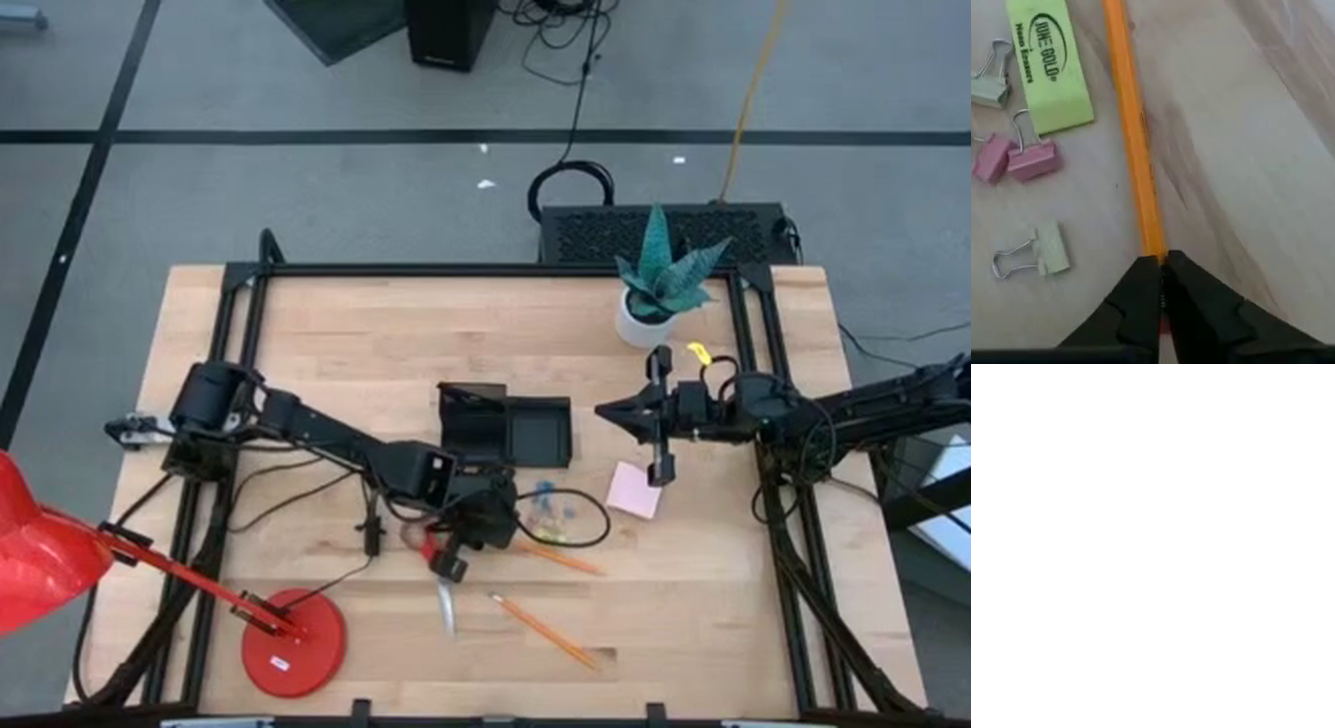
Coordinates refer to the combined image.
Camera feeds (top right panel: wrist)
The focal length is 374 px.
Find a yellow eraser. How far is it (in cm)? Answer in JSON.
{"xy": [1050, 61], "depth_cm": 8.0}
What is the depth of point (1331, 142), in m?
0.08
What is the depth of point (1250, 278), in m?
0.08
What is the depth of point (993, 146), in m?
0.08
